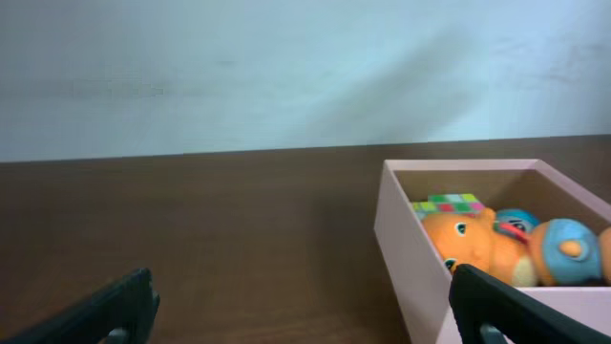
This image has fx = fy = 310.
* **lateral correction for the multicoloured cube at pixel (456, 204):** right by 18 cm
* **the multicoloured cube at pixel (456, 204) camera depth:** 36 cm
